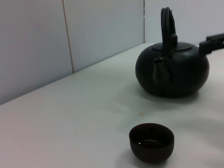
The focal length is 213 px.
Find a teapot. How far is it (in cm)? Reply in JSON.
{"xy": [171, 71], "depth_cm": 35.5}
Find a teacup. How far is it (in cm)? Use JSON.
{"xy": [151, 141], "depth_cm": 27.1}
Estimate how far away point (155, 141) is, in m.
0.269
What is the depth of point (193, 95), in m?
0.396
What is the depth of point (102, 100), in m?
0.406
